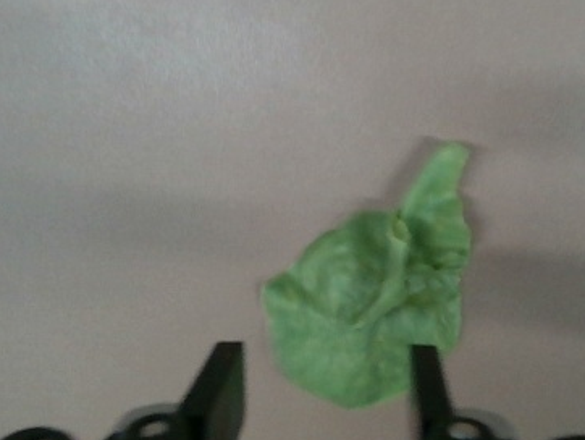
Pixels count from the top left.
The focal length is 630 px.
> Can you estimate how long the lettuce is? Answer in cm. Number only.
12
> Give me the width of the lettuce, please. Answer in cm. Number only.
8
> Tell me how far into the scene the lettuce sits, measured from the camera. Answer in cm. Number only.
30
